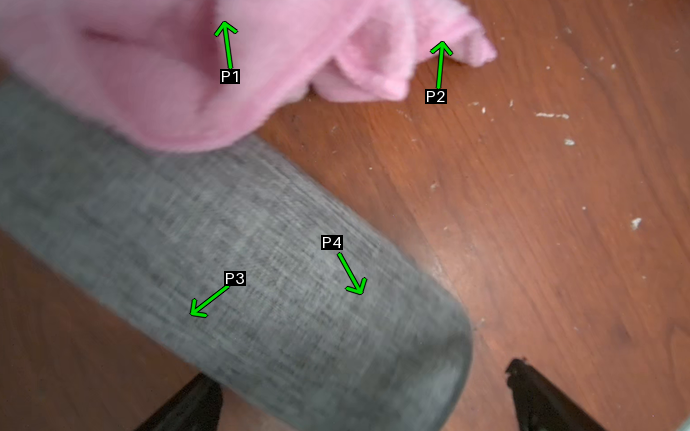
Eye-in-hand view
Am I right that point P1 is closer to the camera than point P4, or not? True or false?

true

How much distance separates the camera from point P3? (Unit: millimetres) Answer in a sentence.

The range from the camera to point P3 is 91 mm.

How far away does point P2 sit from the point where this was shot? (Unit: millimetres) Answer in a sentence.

Relative to the camera, point P2 sits at a depth of 107 mm.

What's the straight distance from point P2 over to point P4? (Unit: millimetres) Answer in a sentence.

The vector from point P2 to point P4 has a length of 90 mm.

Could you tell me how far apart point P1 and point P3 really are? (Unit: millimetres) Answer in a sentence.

The estimated distance from point P3 to point P1 is 72 mm.

